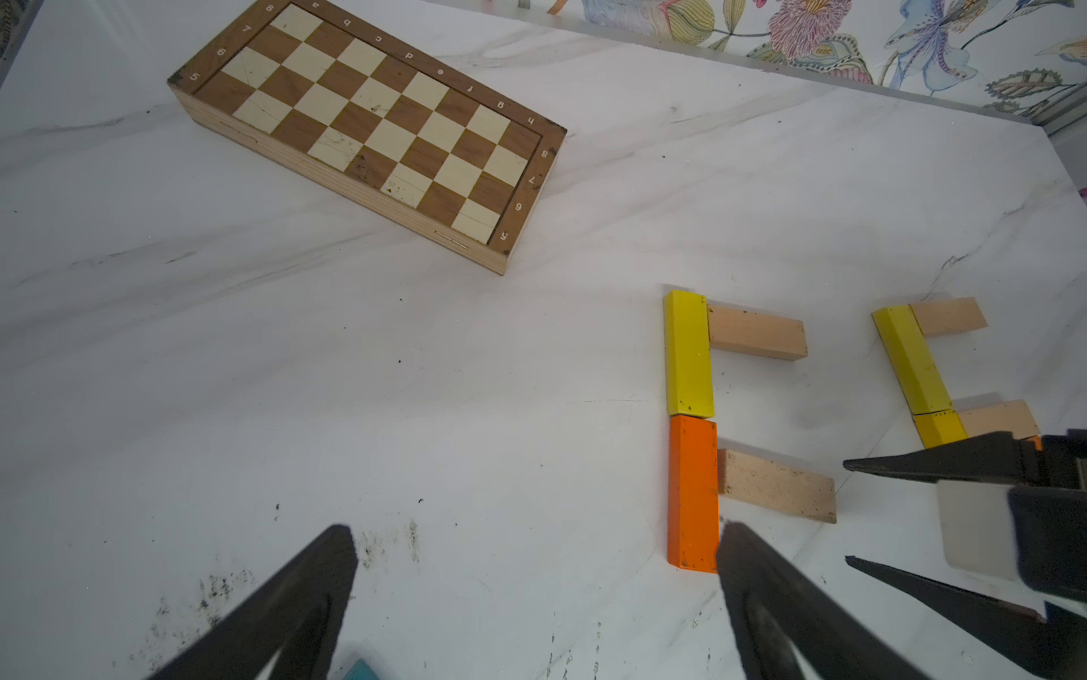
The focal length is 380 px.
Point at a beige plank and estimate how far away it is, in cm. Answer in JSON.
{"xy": [779, 487], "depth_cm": 26.4}
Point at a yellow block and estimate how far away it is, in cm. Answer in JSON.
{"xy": [688, 366], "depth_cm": 27.7}
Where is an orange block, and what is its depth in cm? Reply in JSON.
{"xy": [692, 445], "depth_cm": 25.9}
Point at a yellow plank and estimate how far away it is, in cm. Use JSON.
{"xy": [941, 428], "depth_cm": 31.1}
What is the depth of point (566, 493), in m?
0.246
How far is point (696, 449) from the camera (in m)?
0.259
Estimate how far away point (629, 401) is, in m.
0.274
